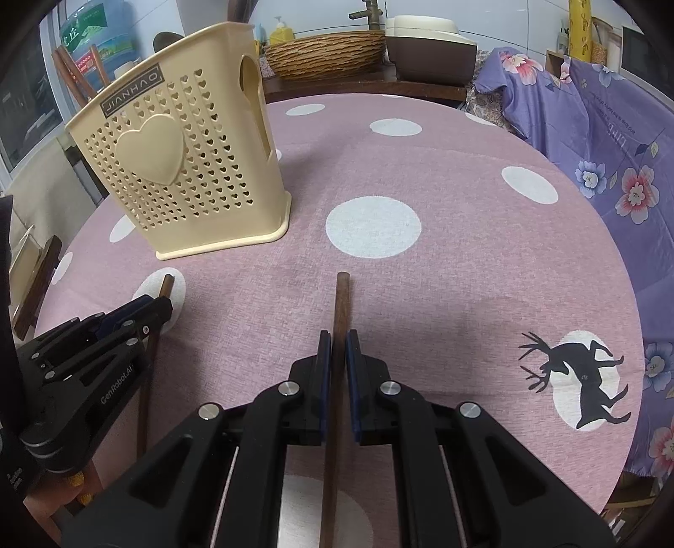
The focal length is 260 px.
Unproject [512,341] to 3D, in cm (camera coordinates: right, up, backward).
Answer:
(10.1, -4.0, -12.1)

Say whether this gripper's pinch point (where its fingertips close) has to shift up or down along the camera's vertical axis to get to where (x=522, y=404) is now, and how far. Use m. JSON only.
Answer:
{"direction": "down", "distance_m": 0.034}

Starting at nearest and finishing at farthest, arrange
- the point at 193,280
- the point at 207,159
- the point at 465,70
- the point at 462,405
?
the point at 462,405
the point at 207,159
the point at 193,280
the point at 465,70

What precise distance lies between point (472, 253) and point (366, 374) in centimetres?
12.2

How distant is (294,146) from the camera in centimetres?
29.5

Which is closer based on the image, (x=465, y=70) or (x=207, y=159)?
(x=207, y=159)

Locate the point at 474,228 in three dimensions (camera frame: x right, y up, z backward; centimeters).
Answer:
(10.5, 3.4, -17.6)

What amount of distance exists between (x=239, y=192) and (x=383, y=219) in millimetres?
106

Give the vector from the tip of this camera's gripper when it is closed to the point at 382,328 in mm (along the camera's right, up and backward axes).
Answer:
(23, 6, -10)

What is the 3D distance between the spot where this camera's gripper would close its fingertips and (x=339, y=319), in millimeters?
15

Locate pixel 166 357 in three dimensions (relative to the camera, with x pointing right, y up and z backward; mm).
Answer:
(-116, -58, -140)

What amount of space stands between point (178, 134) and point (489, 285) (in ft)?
0.693

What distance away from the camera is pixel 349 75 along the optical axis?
22.60 inches

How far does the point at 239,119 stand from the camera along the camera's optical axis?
0.117 metres

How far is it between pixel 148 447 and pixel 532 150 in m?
0.503

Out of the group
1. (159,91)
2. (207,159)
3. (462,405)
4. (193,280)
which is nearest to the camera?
(462,405)

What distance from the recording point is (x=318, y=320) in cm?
14.7

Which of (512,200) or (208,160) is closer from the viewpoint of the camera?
(208,160)

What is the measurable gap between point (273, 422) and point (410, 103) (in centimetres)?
47.9

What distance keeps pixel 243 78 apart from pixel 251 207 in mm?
88

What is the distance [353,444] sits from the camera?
10.3 centimetres

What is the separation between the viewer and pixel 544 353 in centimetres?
11.1

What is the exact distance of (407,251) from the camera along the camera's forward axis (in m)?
0.170

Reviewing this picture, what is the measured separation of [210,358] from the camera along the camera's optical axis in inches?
5.45

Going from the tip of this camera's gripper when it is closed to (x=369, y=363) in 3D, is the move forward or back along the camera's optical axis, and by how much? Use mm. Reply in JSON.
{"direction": "back", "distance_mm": 33}

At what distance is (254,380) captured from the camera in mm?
128

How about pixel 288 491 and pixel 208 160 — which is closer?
pixel 288 491
